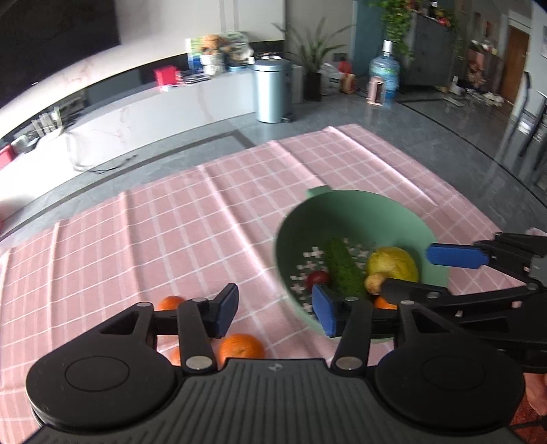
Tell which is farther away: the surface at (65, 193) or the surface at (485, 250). The surface at (65, 193)
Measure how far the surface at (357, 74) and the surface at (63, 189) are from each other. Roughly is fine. 106 in
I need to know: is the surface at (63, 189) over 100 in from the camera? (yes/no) No
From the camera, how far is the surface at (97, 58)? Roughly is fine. 40 in
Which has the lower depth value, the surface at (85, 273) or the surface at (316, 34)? The surface at (85, 273)
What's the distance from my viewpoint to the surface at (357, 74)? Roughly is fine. 84 in
